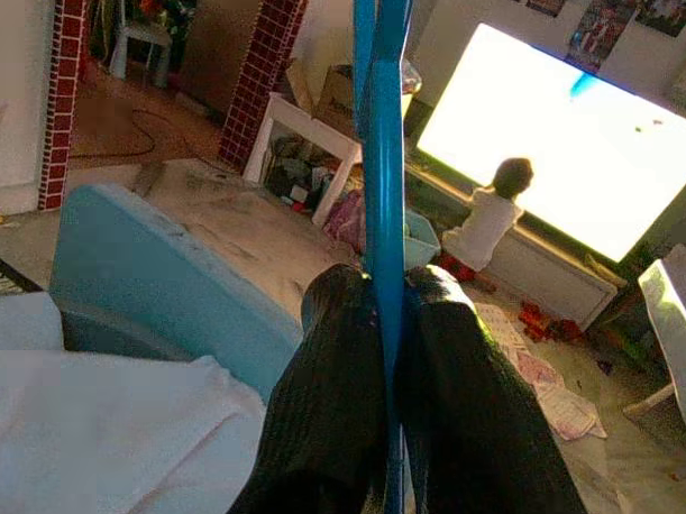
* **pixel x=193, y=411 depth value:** 10.2 inches
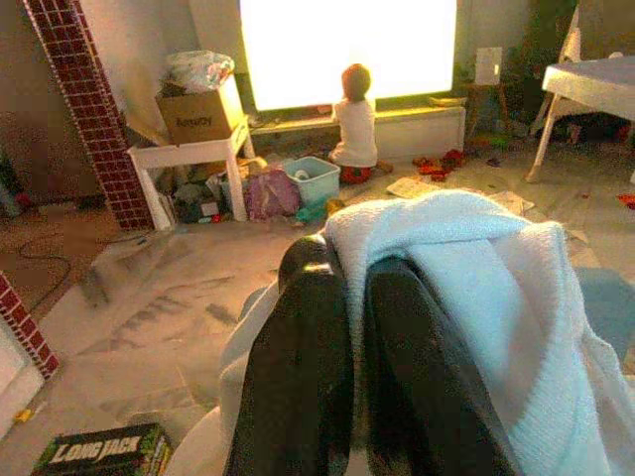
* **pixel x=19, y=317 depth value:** 42.8 inches
